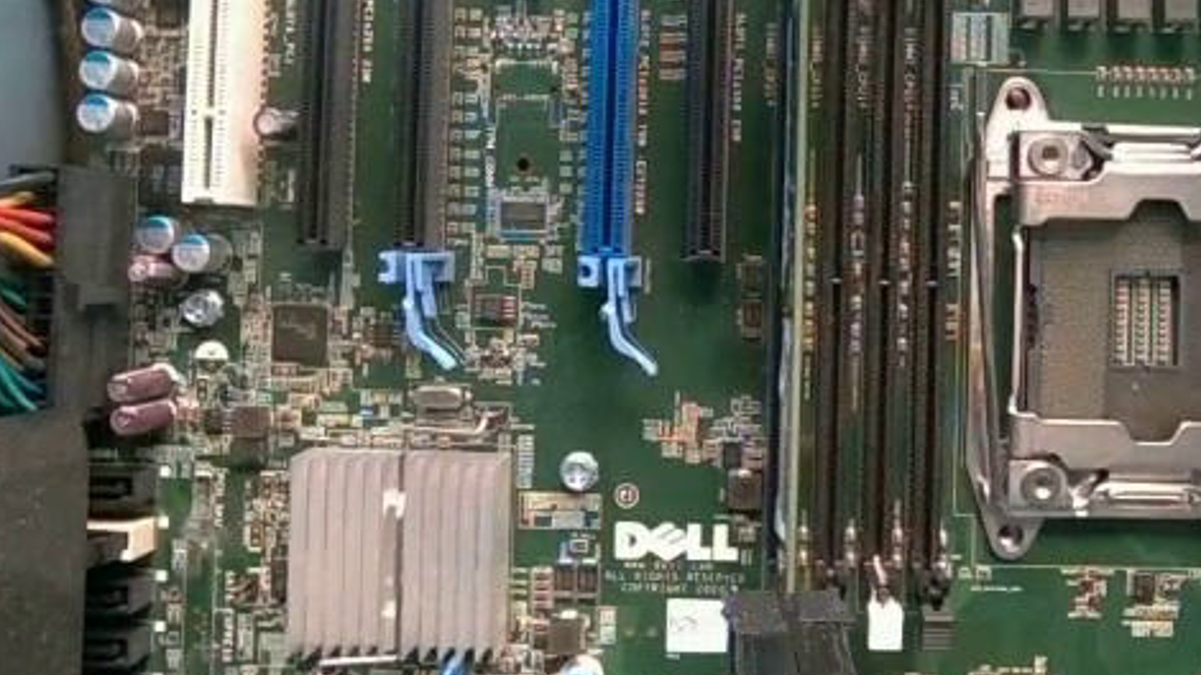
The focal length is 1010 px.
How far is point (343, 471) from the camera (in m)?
0.206
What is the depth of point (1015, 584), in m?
0.218
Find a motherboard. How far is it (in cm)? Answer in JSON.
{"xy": [890, 118], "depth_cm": 21.9}
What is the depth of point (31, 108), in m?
0.211
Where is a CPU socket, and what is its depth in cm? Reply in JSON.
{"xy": [1135, 279], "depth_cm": 21.8}
